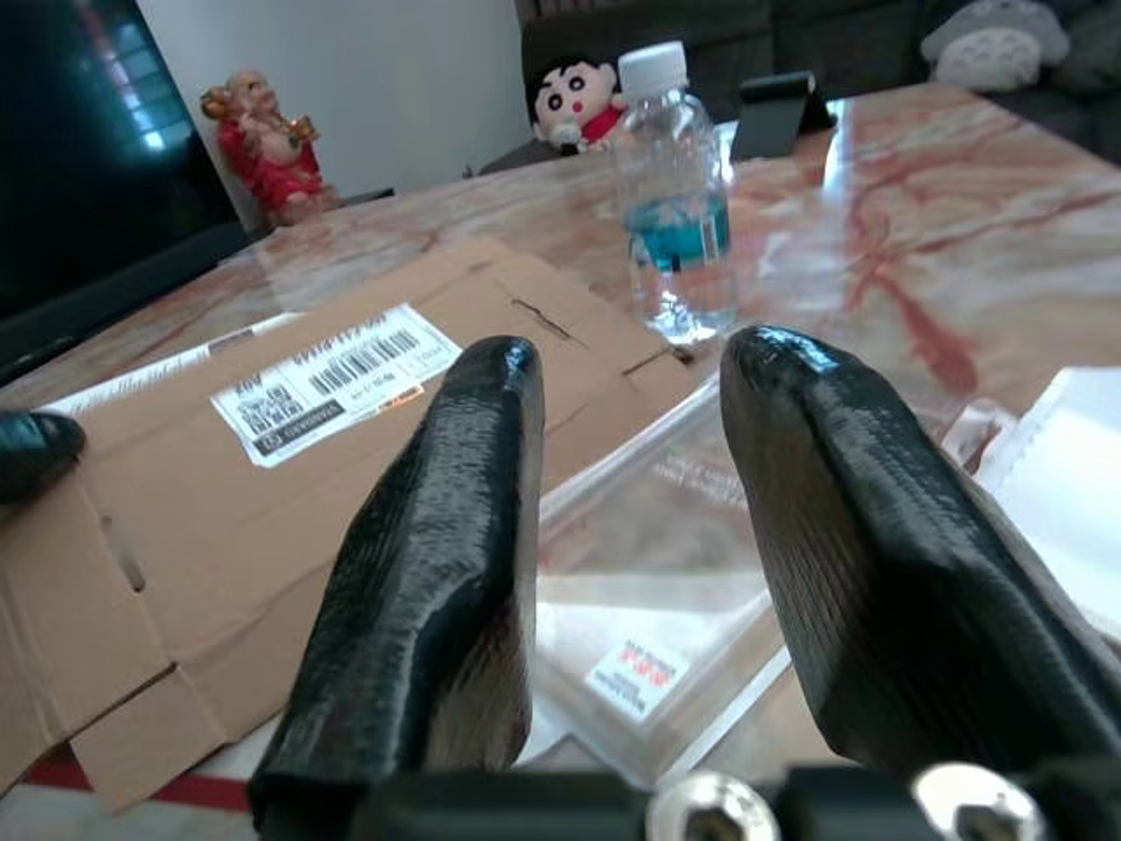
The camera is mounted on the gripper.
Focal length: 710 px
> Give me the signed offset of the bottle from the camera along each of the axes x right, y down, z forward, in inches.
(1.9, -4.7, 12.4)
